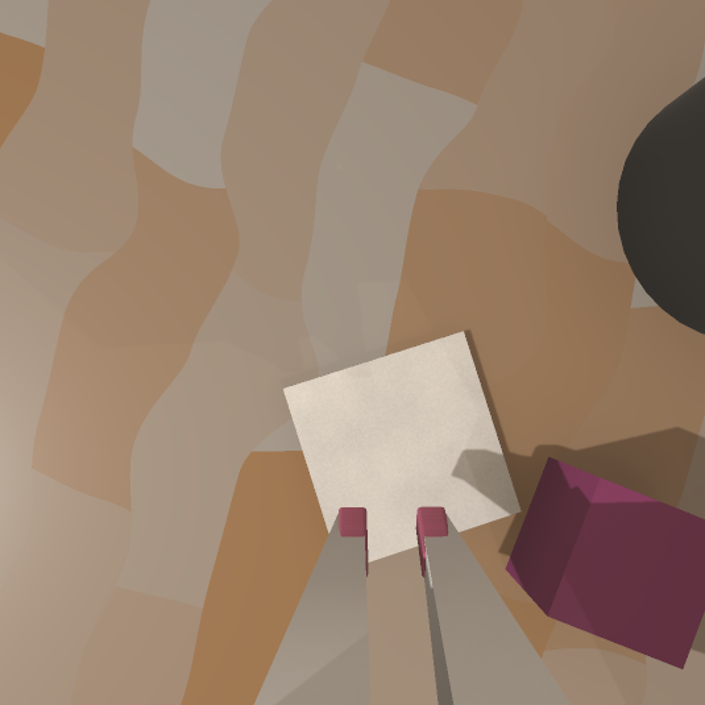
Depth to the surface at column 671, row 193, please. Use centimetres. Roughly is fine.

18 cm

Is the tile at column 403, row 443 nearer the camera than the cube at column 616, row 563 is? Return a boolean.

False

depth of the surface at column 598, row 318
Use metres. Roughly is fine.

0.21 m

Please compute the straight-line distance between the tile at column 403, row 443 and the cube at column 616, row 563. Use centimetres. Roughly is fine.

7 cm

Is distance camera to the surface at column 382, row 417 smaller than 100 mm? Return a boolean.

False

